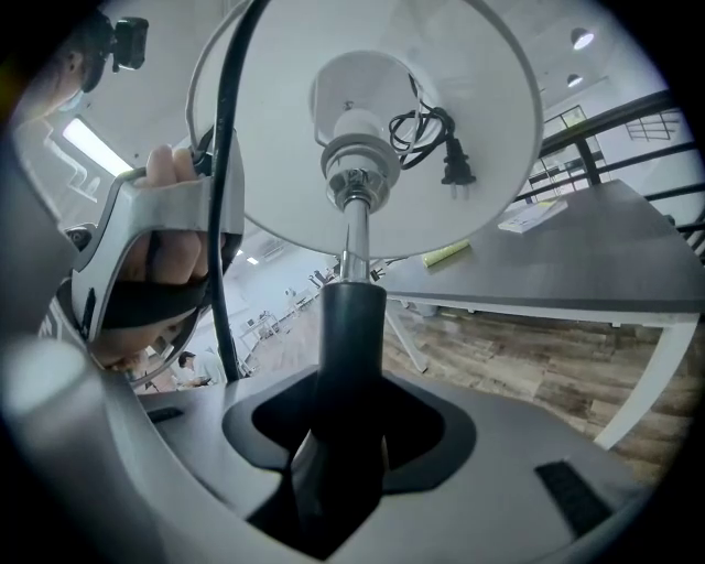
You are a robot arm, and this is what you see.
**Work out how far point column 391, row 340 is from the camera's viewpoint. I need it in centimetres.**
It's about 163.3 cm away.

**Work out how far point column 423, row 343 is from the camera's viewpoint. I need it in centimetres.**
It's about 132.6 cm away.

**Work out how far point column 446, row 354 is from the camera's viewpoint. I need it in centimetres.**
It's about 107.2 cm away.

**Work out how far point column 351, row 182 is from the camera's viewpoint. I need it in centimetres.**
It's about 9.9 cm away.

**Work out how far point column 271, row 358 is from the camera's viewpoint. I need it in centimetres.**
It's about 314.2 cm away.

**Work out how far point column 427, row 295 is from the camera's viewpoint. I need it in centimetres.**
It's about 50.7 cm away.

